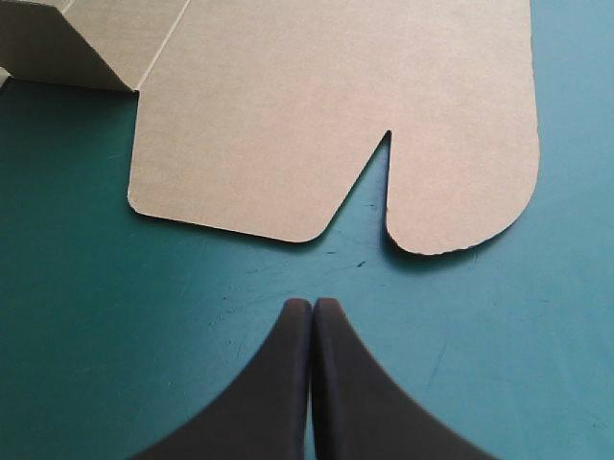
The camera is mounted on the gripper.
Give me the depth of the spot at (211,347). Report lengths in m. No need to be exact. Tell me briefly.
The spot at (211,347) is at a depth of 0.24 m.
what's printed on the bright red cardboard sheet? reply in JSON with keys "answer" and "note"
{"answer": null, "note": "The cardboard is plain tan-brown, not bright red, and no printing is visible on it."}
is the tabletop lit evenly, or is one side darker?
Darker toward the left
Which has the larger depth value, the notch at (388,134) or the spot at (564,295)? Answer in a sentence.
As for the notch at (388,134) and the spot at (564,295), the farther away is the notch at (388,134).
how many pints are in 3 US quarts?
There are 6 US pints in 3 US quarts.
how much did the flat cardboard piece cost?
Can't tell from the photo
